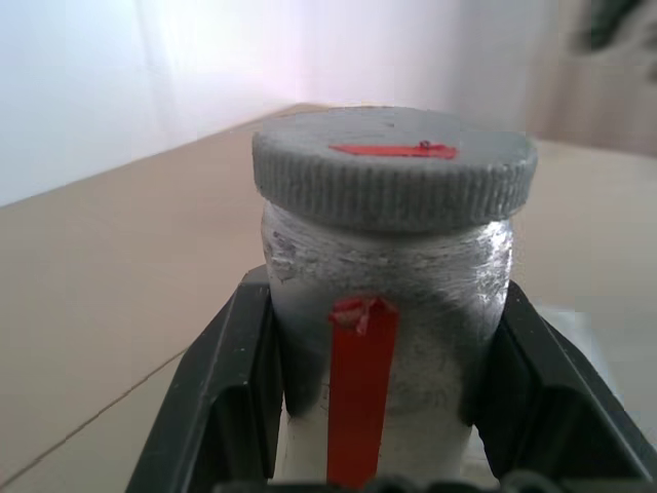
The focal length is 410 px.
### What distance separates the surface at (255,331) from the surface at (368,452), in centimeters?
3.0 centimeters.

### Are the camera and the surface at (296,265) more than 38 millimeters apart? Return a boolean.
True

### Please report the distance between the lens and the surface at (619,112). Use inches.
35.1 inches.

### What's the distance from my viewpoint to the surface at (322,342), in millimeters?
64 millimeters.

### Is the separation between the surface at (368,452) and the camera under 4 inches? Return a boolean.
True

